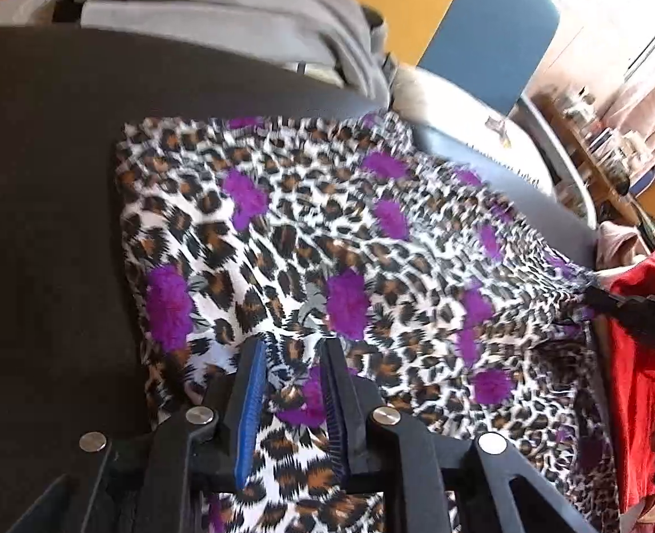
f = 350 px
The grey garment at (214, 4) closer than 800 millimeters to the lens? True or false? True
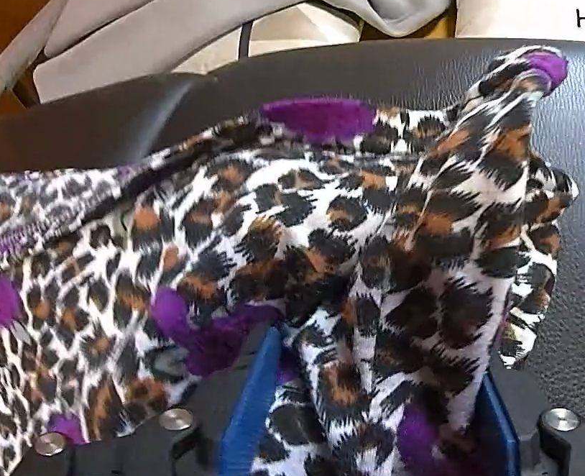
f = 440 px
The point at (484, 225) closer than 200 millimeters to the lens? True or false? True
